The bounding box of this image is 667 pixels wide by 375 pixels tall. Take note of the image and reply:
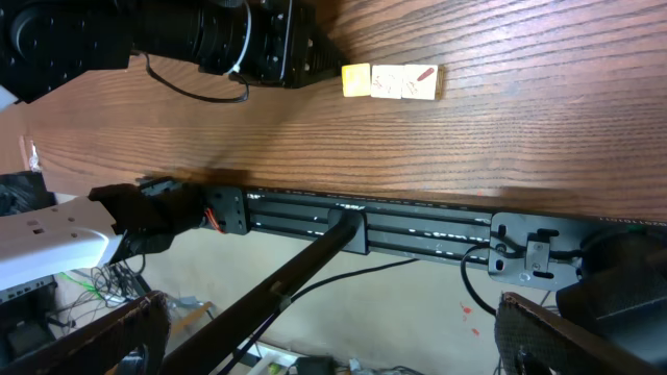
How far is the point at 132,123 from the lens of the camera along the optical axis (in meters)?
0.570

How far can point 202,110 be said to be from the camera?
483mm

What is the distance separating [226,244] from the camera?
71.41 inches

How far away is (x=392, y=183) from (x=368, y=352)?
4.725 feet

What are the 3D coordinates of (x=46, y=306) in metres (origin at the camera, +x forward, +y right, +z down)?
(2.651, -2.250, 0.955)

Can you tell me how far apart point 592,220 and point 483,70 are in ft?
0.499

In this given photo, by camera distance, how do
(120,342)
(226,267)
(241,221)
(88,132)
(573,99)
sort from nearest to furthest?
1. (120,342)
2. (573,99)
3. (241,221)
4. (88,132)
5. (226,267)

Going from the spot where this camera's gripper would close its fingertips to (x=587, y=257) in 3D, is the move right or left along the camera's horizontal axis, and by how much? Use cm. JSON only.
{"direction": "right", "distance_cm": 14.0}

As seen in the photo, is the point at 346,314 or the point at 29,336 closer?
the point at 346,314

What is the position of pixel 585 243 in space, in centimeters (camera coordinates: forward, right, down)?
(19.2, 14.6, 3.3)

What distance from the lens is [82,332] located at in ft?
0.221

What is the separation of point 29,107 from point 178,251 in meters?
1.441

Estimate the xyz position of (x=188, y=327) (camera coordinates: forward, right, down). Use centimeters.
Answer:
(201.0, -85.1, 84.6)

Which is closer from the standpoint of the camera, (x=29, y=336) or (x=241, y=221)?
(x=241, y=221)

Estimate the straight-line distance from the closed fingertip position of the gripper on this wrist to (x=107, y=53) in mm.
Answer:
208

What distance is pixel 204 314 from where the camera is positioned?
80.91 inches

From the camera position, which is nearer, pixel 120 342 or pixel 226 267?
pixel 120 342

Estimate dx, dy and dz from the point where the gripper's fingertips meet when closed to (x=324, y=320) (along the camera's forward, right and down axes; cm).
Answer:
(156.0, -2.9, 62.3)

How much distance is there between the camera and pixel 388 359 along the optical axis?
60.45 inches

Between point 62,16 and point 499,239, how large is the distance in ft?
1.150

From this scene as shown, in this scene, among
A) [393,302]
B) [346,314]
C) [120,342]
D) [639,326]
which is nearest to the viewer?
[120,342]

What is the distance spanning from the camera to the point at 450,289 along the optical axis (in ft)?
4.252

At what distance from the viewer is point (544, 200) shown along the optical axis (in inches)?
12.02

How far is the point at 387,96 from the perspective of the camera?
320 mm

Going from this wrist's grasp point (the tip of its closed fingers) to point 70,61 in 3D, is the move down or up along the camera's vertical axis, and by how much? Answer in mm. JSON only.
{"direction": "up", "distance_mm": 105}

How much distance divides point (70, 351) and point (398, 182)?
33.3 cm

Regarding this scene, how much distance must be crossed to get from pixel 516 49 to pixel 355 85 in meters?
0.143
